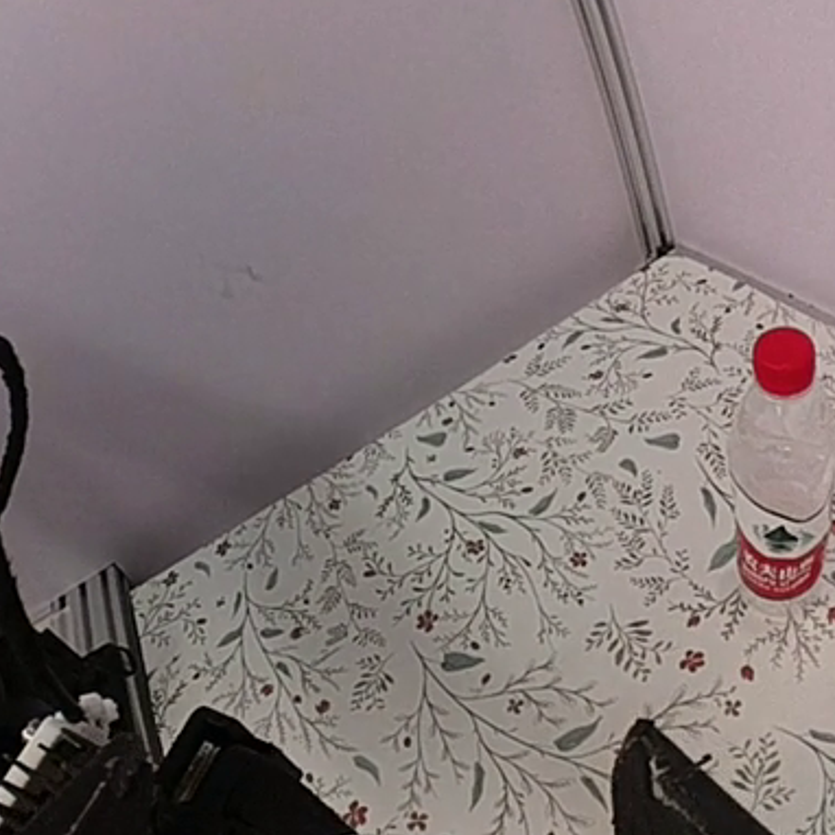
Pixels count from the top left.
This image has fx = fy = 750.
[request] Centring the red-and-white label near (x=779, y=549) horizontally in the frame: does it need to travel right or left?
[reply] left
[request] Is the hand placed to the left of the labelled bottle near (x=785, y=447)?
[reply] Yep
